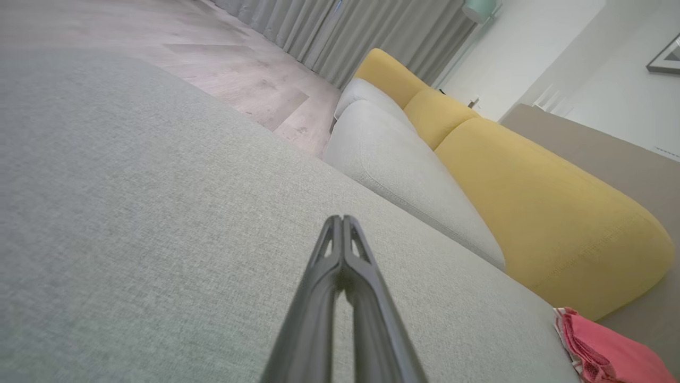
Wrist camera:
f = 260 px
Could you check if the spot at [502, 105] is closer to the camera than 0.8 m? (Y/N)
N
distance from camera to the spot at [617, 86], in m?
Around 1.37 m.
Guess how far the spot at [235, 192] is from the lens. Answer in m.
Around 0.22 m.
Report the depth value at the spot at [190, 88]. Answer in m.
It's 0.35 m away.
